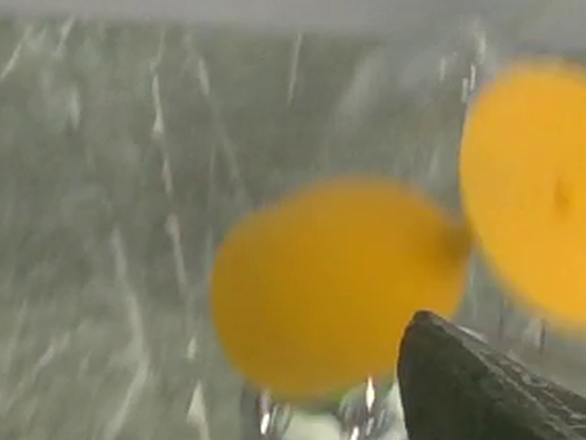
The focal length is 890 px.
Estimate how far from the lens point 367,274 is. Report lengths in mm. Tell me briefly. About 312 mm from the camera.
Estimate how far from the lens point 33,48 is. Report lengths in mm. Tell me briefly. About 592 mm from the camera.
Estimate how far from the lens point 369,305 is. Report lengths in mm. Tell me briefly. About 315 mm from the camera.
Estimate how far from the lens point 140,11 is. Report lengths in mm. Tell me briefly. About 636 mm from the camera.
Estimate how far from the lens point 276,274 is. Report lengths in mm. Tell me briefly. About 339 mm from the camera.
